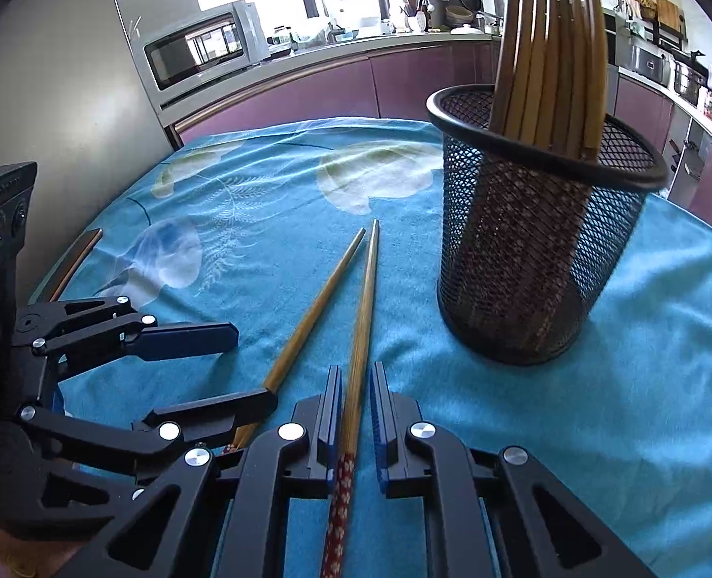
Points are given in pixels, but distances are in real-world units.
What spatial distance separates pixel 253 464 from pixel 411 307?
4.32 inches

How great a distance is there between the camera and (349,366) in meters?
0.136

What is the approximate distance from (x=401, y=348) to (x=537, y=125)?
119mm

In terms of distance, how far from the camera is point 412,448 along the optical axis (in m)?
0.074

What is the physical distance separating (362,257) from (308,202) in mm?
83

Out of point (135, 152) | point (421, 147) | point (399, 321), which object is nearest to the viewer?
point (399, 321)

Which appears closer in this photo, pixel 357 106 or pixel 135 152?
pixel 135 152

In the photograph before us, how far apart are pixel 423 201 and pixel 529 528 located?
20.6 cm

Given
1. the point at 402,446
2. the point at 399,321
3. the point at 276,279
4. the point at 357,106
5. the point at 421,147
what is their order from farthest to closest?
the point at 357,106 > the point at 421,147 > the point at 276,279 > the point at 399,321 > the point at 402,446

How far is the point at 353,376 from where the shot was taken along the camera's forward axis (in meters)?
0.129

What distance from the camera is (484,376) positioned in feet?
0.394

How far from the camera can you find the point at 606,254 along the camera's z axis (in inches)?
2.95

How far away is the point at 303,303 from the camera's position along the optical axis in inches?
6.55

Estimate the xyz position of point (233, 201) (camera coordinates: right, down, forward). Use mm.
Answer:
(-117, -85, 264)

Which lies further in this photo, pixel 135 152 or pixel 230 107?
pixel 230 107

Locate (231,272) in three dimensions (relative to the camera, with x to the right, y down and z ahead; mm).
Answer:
(-85, -12, 195)

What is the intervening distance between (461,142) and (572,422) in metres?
0.118

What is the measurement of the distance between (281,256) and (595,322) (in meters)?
0.196

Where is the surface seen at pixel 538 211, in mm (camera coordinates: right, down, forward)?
(51, -22, 71)

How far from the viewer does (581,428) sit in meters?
0.092

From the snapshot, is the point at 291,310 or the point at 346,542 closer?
the point at 346,542

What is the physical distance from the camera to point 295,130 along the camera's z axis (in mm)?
348

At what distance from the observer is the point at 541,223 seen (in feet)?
0.239
